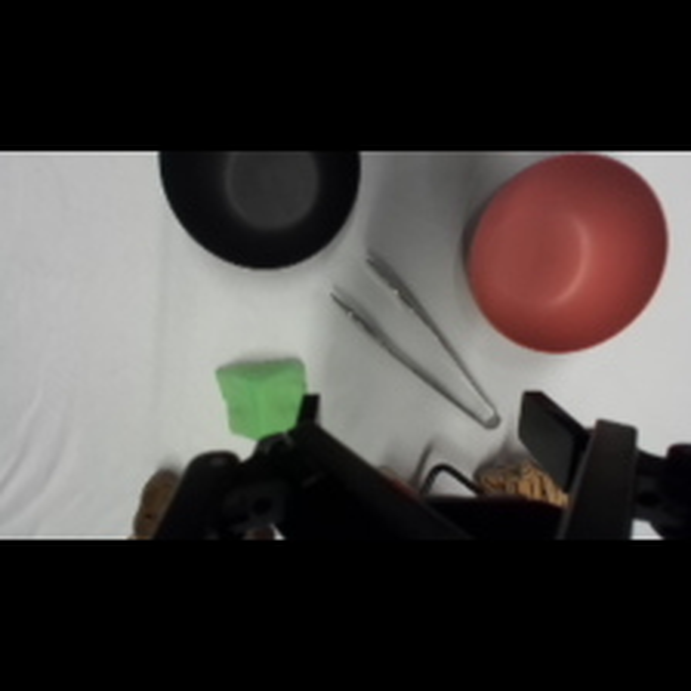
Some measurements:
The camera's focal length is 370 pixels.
Calculate the distance from the pink bowl at x=569, y=251 to the surface at x=13, y=214.
A: 58.1 cm
B: 32.6 cm
Answer: A: 58.1 cm
Calculate the distance from the surface at x=667, y=396 to the black bowl at x=260, y=202.
A: 49.7 cm
B: 27.8 cm
Answer: A: 49.7 cm
Calculate the distance from the green triangle at x=260, y=396 to the surface at x=504, y=482.
A: 46.5 cm
B: 28.5 cm
Answer: B: 28.5 cm
